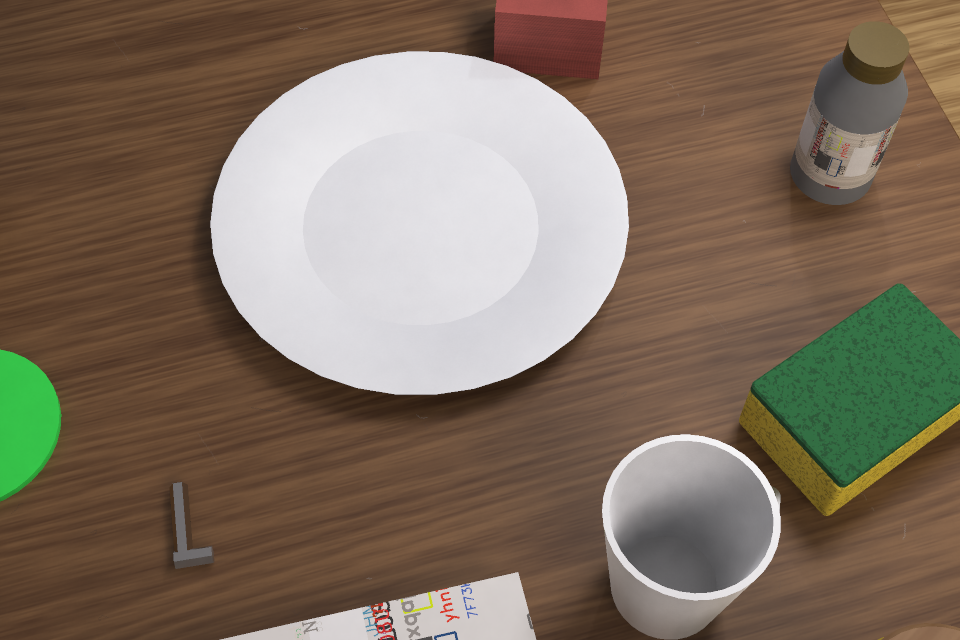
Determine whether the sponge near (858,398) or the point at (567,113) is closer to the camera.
It's the sponge near (858,398).
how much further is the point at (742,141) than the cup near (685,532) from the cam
Roughly 13.3 cm farther from the camera.
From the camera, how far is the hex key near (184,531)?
Estimated at 67.0 cm.
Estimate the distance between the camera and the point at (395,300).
Approximately 74.1 cm.
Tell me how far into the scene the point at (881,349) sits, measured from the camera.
Its depth is about 68.8 cm.
